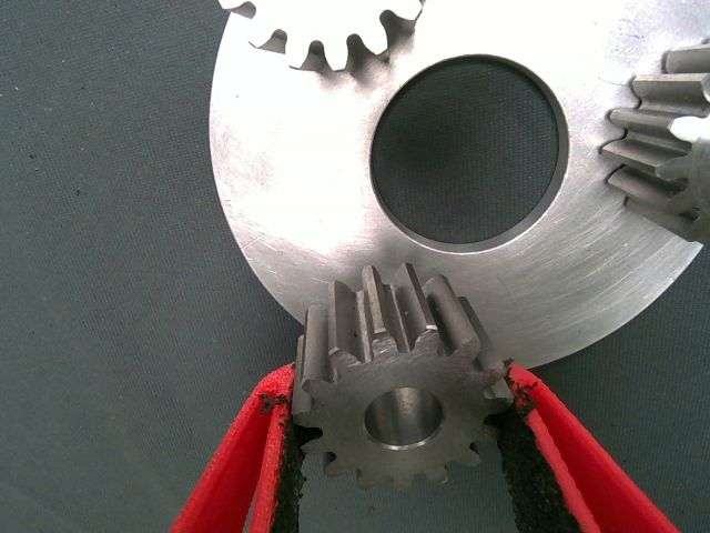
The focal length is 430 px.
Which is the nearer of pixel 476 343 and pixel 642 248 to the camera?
pixel 476 343

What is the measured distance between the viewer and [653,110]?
0.093 m

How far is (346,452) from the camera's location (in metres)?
0.084

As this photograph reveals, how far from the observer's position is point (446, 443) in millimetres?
84

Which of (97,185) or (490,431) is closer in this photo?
(490,431)

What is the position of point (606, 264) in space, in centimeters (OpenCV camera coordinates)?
(6.9, -0.3, 11.8)

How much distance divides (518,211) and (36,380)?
18.2 centimetres

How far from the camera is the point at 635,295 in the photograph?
121 millimetres

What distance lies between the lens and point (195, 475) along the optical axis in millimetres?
176

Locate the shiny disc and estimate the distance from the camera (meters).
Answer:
(290, 211), 0.119 meters

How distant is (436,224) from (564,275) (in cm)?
3.9

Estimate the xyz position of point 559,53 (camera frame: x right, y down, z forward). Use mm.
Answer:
(47, -51, 98)

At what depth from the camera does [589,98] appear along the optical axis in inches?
3.99

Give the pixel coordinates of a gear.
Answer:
(398,392)

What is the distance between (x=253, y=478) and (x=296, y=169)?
0.075 meters

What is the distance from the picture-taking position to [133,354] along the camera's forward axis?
15.3 centimetres

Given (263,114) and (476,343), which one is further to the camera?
(263,114)

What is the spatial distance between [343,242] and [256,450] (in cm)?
6.3

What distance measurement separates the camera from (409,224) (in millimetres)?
125
